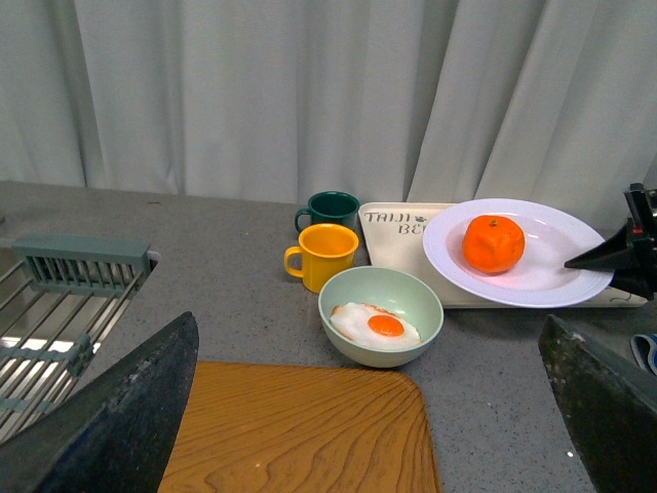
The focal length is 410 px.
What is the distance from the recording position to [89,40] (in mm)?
610

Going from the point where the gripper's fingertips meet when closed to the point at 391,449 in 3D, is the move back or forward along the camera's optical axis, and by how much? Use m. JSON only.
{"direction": "forward", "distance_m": 0.257}

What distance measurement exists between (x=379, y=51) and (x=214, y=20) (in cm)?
24.9

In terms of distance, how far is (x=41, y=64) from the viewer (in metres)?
0.651

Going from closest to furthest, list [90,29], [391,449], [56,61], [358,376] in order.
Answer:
[391,449] → [358,376] → [90,29] → [56,61]

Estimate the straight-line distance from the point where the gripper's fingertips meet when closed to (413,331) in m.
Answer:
0.384

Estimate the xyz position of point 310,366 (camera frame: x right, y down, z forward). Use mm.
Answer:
(-19, 122, 443)

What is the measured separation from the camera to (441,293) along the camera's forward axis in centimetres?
56.2

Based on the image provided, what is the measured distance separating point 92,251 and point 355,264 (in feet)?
1.278

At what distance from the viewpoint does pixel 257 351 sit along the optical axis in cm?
45.7

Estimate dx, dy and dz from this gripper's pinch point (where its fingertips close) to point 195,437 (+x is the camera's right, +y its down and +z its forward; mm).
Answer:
(-127, 143, 256)

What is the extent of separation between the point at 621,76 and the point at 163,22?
2.285 ft

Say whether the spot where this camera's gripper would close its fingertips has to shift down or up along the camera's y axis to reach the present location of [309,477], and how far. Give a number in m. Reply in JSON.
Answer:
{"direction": "down", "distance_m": 0.166}

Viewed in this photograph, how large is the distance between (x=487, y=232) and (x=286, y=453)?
0.351 m

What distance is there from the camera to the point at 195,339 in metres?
0.100

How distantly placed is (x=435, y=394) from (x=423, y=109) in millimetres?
455

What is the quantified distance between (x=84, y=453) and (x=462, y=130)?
698 mm

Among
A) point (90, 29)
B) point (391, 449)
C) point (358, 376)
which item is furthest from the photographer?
point (90, 29)

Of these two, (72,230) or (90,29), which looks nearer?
(90,29)

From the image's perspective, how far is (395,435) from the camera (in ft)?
1.212

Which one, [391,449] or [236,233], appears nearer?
[391,449]

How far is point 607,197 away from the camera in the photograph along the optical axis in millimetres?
719

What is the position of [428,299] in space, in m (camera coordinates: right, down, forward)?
(0.116, 0.054, 0.472)

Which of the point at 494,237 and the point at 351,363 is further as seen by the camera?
the point at 494,237

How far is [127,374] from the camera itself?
0.245 ft

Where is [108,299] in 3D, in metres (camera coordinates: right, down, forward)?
(-0.328, 0.070, 0.609)

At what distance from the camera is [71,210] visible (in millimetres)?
713
